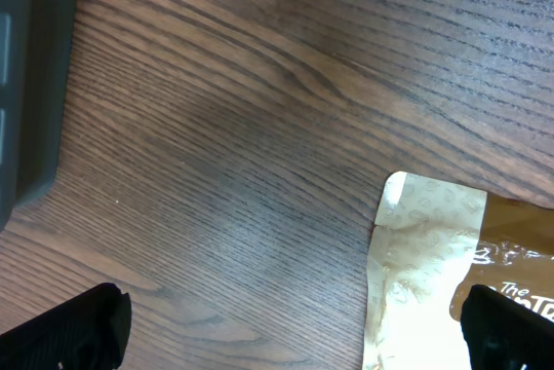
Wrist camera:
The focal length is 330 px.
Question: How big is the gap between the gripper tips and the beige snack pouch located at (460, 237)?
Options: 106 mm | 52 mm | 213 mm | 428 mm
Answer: 106 mm

